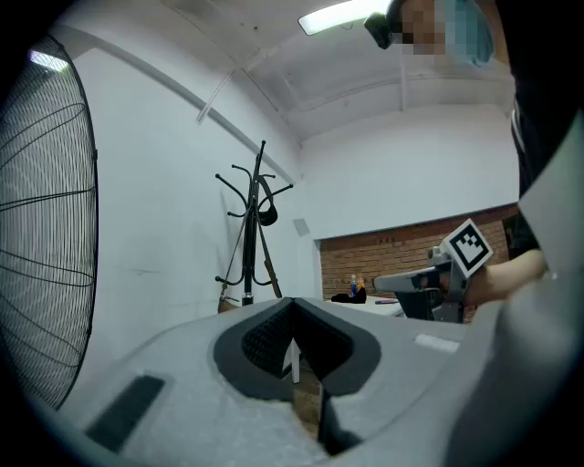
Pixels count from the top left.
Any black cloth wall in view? no
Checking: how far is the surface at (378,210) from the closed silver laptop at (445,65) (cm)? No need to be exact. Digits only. no closed silver laptop in view
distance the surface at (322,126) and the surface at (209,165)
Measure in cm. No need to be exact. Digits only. 192
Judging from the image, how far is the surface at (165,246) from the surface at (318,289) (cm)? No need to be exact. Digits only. 145
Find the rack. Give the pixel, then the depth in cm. (255,227), 64 cm
